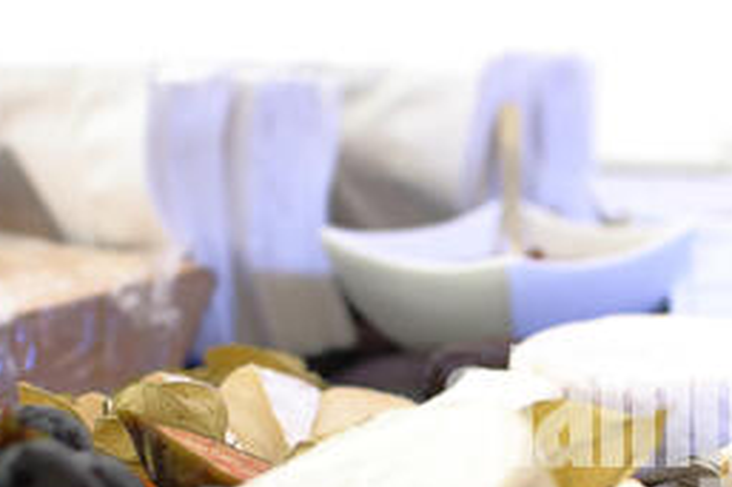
Input: Estimate the camera's range to the small round cheese located at x=679, y=374.
Output: around 0.632 meters
Input: Which has the larger distance to the camera, the spot at pixel x=571, y=477 or the white ceramic bowl located at x=502, y=283?
Output: the white ceramic bowl located at x=502, y=283
Input: What's the distance from my viewpoint to the spot at pixel x=254, y=215?
Output: around 0.809 meters
Input: i need the depth for the spot at pixel x=195, y=212
Output: around 0.801 meters
Input: camera to the spot at pixel x=417, y=197 distance pls
Output: around 0.888 meters
